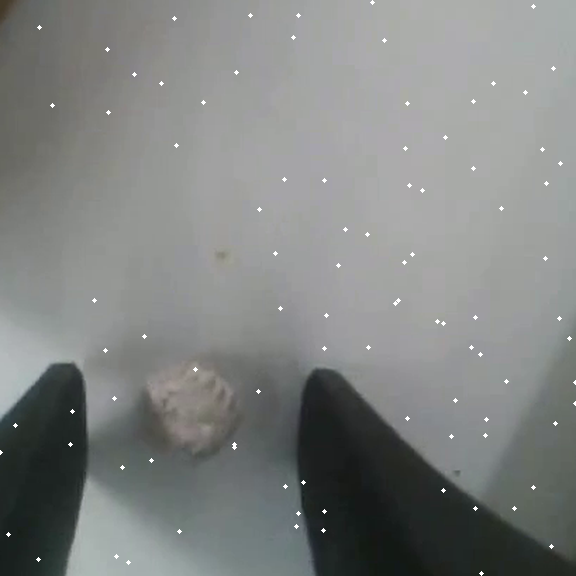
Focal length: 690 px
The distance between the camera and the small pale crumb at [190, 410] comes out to 12 cm.
